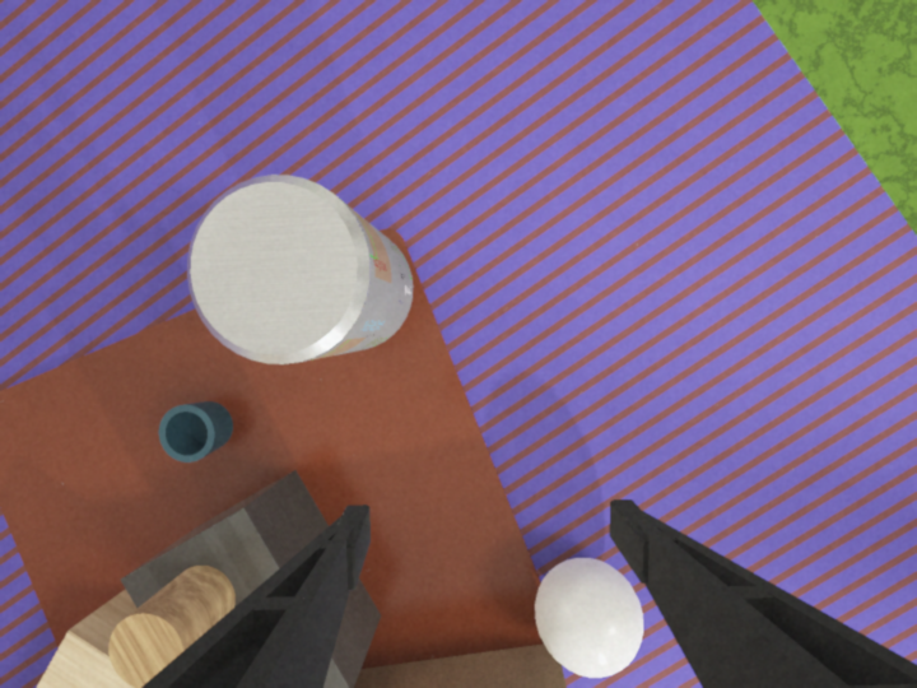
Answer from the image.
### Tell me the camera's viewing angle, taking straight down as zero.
5 deg.

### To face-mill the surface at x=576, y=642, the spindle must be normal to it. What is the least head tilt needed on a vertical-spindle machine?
22 deg.

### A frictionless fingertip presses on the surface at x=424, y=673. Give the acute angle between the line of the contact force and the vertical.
90 deg.

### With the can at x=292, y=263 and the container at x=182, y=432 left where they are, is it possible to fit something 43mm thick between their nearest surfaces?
Yes.

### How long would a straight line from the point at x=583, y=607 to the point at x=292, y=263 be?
214mm.

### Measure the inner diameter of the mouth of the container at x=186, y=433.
26mm.

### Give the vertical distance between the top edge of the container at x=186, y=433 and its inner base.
21mm.

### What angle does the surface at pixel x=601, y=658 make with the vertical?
78 deg.

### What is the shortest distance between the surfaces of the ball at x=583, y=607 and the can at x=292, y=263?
160mm.

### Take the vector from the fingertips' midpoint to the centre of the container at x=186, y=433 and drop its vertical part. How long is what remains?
178mm.

